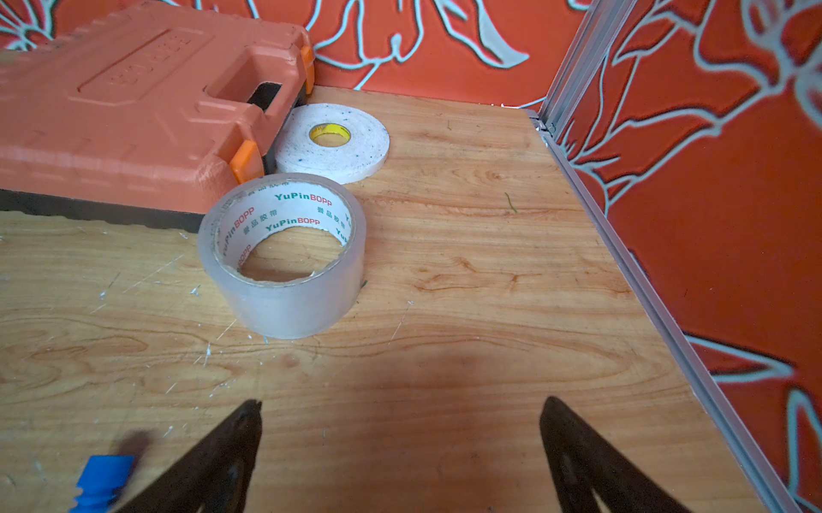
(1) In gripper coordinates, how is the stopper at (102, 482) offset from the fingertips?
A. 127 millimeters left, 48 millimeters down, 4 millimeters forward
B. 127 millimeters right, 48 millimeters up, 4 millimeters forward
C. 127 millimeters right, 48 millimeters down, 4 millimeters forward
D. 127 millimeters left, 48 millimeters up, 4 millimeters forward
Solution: A
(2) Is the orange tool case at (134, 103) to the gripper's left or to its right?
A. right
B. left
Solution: B
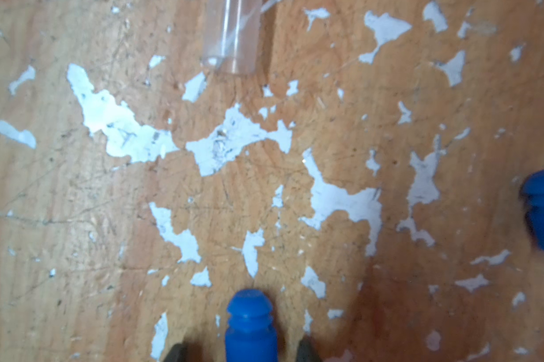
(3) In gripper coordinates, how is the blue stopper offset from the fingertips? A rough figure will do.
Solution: 2 millimeters right, 14 millimeters up, 4 millimeters back
